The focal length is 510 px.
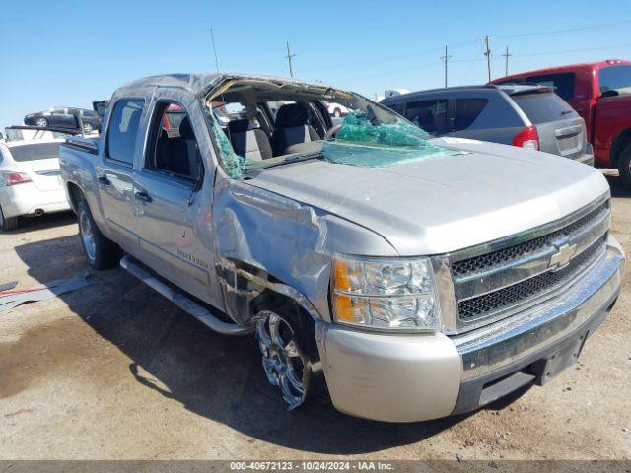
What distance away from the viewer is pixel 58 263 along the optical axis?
251 inches

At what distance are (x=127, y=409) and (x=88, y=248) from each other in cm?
325

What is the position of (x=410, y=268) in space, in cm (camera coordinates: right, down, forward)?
(39, 13, 211)

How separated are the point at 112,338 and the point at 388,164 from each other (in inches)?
105

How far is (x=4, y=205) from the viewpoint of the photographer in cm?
822

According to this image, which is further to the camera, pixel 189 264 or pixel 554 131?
pixel 554 131

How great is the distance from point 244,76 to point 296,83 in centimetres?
57

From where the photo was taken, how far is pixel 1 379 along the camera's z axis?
367cm

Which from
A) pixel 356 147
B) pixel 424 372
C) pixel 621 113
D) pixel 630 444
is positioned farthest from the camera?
pixel 621 113

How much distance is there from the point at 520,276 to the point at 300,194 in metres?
1.10

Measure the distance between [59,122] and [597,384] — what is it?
1699cm

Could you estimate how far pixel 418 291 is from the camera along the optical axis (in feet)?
6.96

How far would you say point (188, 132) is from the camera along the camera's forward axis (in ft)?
12.1

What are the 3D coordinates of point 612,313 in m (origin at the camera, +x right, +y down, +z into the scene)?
(2.19, 0.57, 3.78)

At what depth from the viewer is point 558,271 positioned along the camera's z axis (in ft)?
8.16

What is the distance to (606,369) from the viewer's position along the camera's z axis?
3.09 meters

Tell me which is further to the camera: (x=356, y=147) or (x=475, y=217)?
(x=356, y=147)

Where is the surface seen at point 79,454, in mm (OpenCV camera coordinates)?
(-1272, 1177, 2762)

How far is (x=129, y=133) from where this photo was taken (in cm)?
430

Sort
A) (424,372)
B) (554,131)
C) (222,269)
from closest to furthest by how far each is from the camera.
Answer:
(424,372), (222,269), (554,131)

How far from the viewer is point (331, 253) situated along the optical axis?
7.25 feet

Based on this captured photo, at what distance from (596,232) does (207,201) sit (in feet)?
7.26

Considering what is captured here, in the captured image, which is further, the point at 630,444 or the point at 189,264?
the point at 189,264
